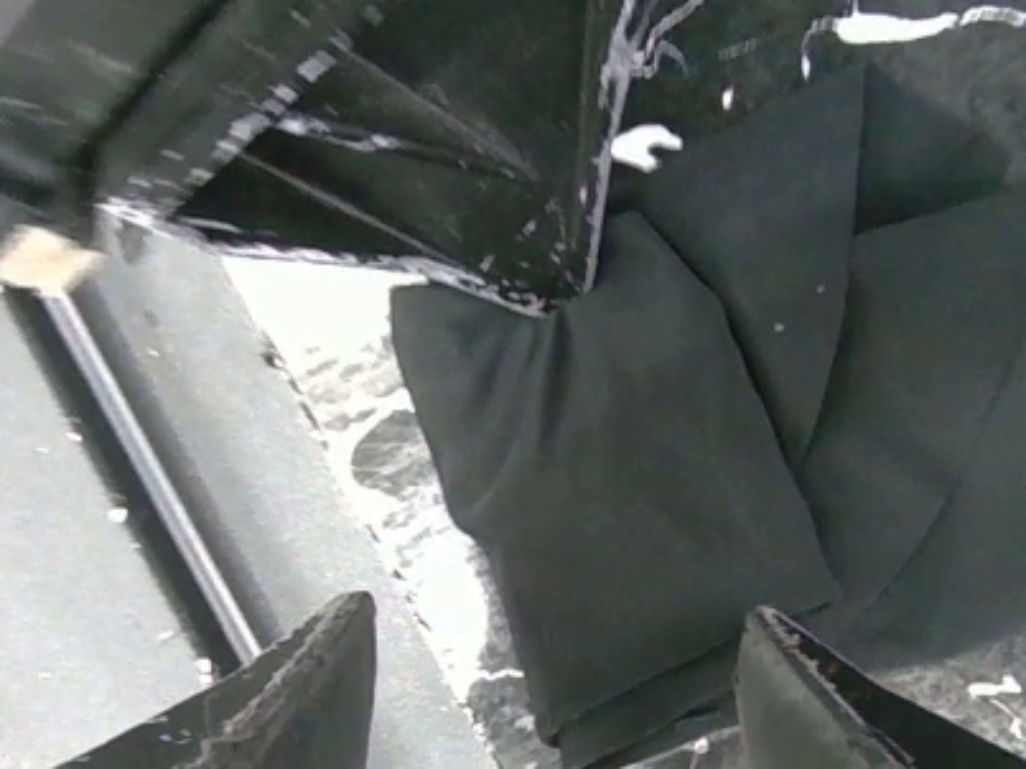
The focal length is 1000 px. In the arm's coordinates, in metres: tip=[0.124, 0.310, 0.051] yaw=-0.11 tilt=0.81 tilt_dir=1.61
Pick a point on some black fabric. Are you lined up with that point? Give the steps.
Black fabric: pixel (882, 337)
Spot straight below the gripper: (565, 609)
Offset right in the image ≈ 0.054 m
Offset up in the image ≈ 0.046 m
Image right, in the arm's axes = (cos(yaw), sin(yaw)) = (cos(-0.11), sin(-0.11)) = (0.994, -0.110)
Image up, in the arm's axes = (-sin(yaw), cos(yaw)) = (0.110, 0.994)
Move = offset right × image right + offset up × image up = 0.054 × (0.994, -0.110) + 0.046 × (0.110, 0.994) = (0.059, 0.040) m
Goal = tip + move = (0.124, 0.310) + (0.059, 0.040) = (0.183, 0.350) m
Length of the move = √(0.059² + 0.040²) = 0.071 m
Lined up (within 0.02 m)? 0.071 ≥ 0.02, so no
